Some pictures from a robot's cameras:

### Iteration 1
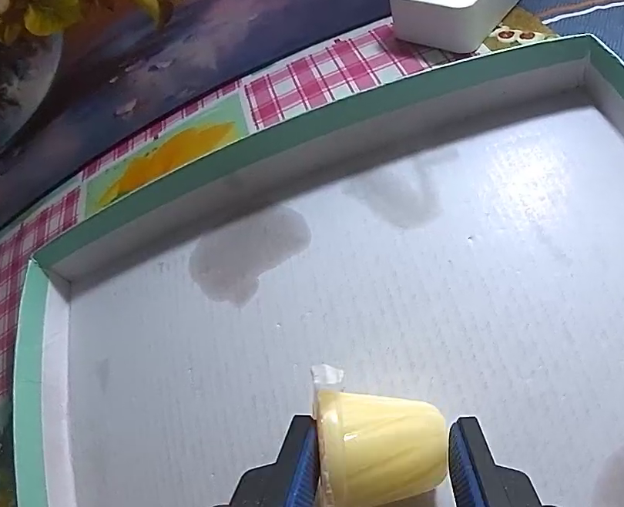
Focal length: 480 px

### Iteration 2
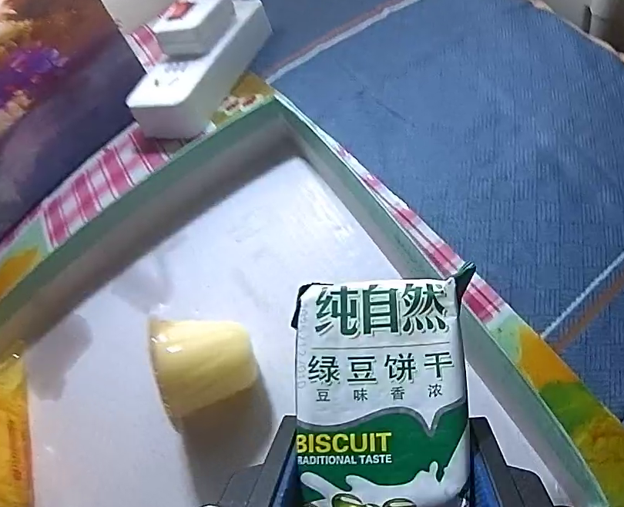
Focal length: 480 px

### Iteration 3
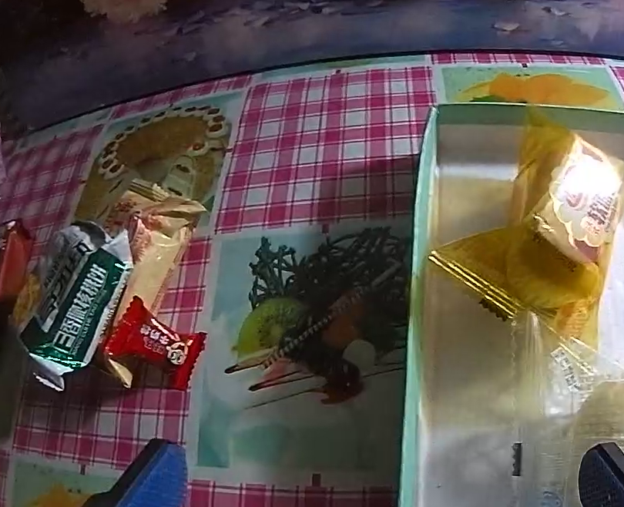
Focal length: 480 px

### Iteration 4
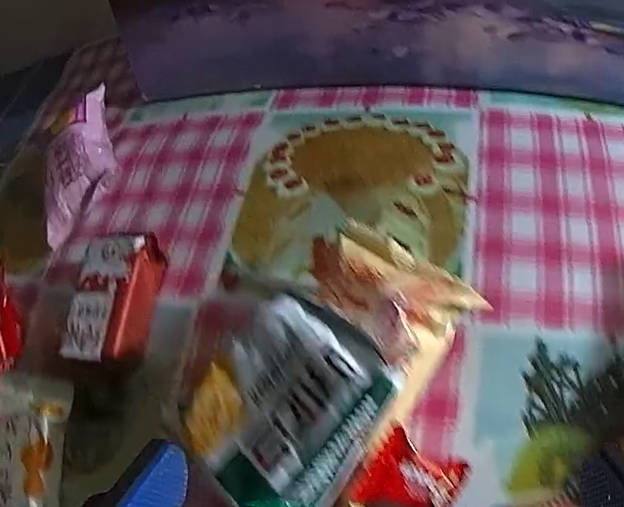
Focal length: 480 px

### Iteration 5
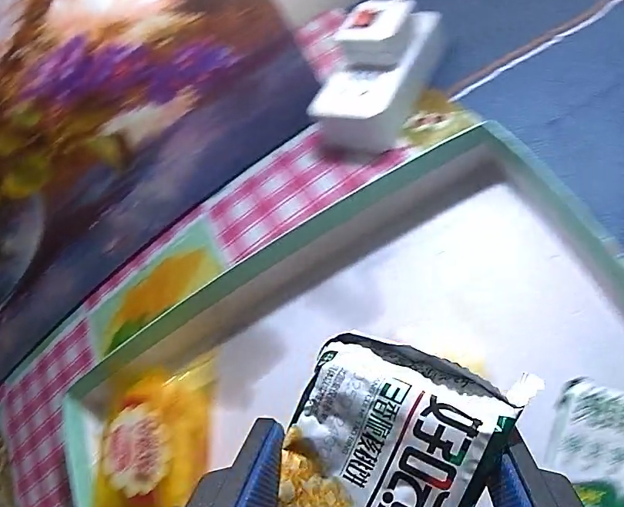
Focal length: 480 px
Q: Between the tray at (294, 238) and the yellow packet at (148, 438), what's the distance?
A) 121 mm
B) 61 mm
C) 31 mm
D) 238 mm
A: A
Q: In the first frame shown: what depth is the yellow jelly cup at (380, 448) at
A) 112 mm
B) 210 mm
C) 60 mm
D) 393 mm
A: A
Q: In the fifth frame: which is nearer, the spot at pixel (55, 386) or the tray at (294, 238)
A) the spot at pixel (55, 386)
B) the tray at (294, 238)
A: B
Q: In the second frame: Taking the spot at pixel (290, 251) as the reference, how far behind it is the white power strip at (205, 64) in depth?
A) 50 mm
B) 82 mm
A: A
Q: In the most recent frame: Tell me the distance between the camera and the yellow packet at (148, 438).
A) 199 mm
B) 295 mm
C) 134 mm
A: A
